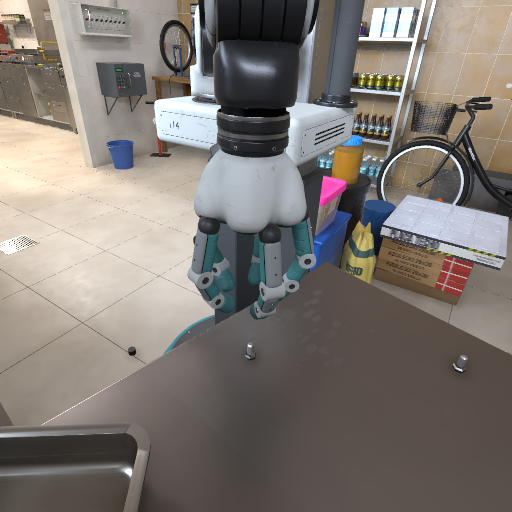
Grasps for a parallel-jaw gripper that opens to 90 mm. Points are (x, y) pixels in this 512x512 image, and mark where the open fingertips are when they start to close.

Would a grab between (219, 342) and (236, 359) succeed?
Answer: No

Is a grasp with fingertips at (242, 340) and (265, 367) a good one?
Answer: Yes

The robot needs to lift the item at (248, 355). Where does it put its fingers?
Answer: [[230, 348], [270, 362]]

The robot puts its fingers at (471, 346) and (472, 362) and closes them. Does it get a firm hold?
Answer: No

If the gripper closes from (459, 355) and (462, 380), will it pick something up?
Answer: Yes

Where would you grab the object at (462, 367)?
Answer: [[435, 359], [485, 375]]

